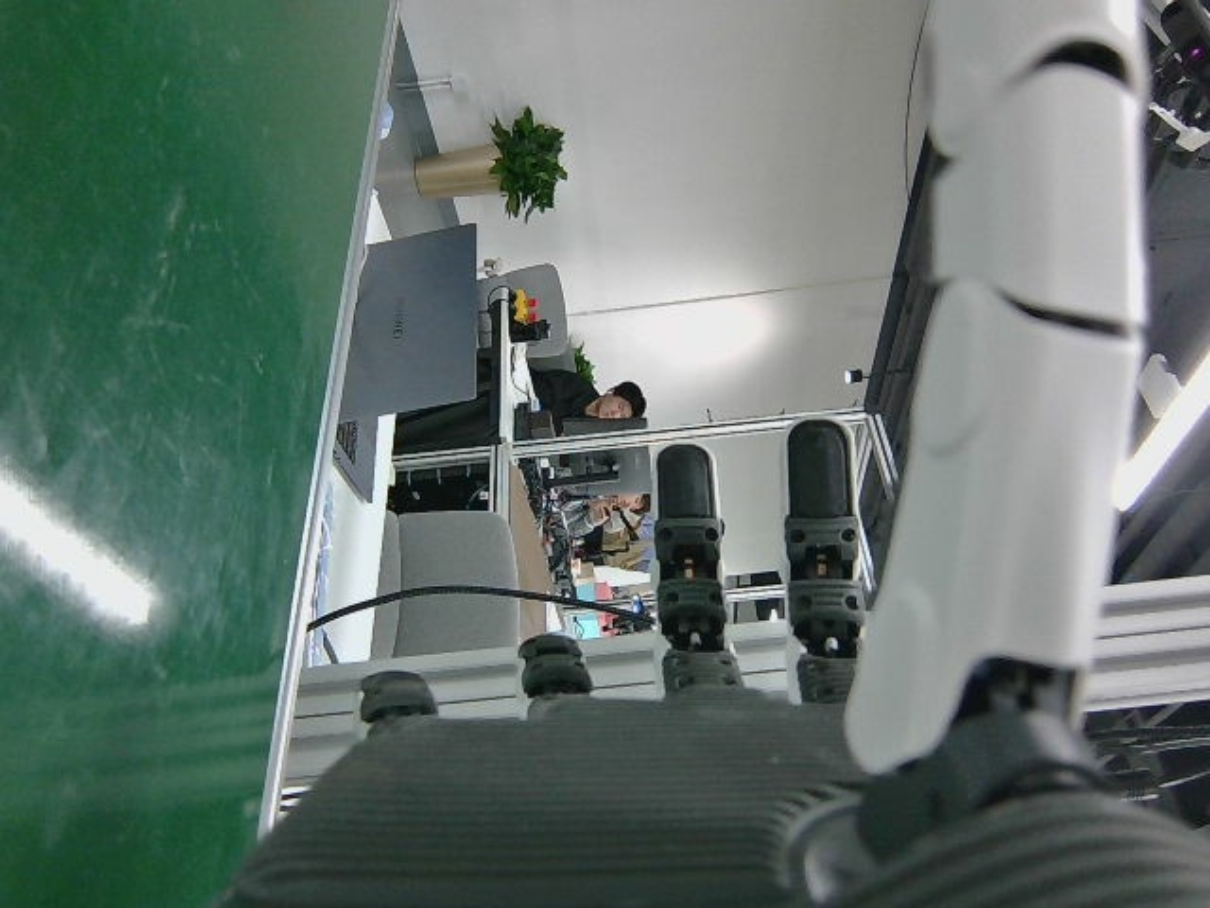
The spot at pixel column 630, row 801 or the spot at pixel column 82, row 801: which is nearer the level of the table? spot at pixel column 82, row 801
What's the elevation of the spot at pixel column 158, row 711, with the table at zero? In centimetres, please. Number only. 0.0
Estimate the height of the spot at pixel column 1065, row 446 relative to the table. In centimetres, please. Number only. 18.7
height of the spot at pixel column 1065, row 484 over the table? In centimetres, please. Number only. 18.7
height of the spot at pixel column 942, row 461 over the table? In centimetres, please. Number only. 17.9
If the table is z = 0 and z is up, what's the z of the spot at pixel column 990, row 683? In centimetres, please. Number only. 17.9
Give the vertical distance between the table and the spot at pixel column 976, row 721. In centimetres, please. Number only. 17.7
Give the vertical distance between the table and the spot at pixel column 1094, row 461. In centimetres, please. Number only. 19.0
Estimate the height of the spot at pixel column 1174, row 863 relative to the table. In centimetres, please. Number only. 18.8
